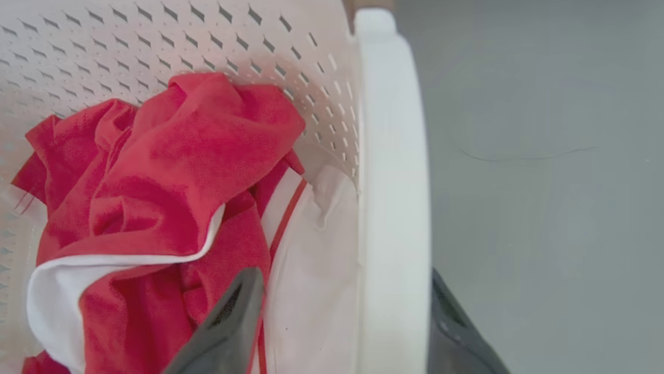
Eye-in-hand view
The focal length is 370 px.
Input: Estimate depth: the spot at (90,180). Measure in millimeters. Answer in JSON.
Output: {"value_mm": 199}
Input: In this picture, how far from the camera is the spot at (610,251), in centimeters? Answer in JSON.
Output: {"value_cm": 18.3}
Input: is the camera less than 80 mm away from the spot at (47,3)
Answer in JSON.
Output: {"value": false}
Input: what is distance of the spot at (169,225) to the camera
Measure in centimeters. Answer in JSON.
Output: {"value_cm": 13.0}
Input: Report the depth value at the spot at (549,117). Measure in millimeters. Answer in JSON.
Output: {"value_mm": 203}
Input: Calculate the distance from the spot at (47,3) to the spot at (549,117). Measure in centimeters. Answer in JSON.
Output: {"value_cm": 24.7}
